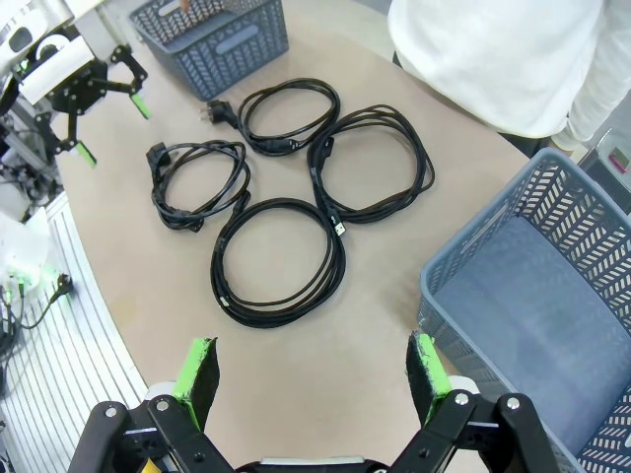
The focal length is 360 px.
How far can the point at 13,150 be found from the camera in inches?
52.31

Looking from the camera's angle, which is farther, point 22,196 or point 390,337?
point 22,196

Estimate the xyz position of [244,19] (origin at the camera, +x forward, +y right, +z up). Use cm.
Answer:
(48.7, -11.5, 36.4)

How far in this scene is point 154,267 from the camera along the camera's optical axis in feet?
1.512

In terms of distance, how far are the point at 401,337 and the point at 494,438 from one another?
0.971ft

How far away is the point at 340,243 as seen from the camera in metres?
0.419

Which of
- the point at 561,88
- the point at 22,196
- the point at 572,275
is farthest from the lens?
the point at 22,196

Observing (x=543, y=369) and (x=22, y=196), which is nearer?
(x=543, y=369)

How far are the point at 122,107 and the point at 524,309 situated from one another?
2.553 feet

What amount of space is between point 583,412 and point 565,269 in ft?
0.593

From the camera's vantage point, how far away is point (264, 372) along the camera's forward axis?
0.385 m

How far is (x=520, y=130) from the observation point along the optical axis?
18.08 inches

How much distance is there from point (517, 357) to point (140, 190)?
57.9cm

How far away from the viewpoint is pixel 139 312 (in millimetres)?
438

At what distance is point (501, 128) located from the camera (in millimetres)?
470

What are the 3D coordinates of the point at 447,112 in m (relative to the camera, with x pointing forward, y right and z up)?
(0.495, 0.201, 0.202)

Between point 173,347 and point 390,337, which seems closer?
point 390,337

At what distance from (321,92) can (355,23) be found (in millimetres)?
1580

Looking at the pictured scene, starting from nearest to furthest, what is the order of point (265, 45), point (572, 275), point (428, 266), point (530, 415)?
point (530, 415), point (428, 266), point (572, 275), point (265, 45)

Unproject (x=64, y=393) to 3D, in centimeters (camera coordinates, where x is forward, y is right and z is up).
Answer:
(54.7, -50.7, -30.1)

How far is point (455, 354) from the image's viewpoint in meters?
0.315

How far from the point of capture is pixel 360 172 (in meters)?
0.472

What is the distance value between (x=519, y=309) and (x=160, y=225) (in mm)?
491
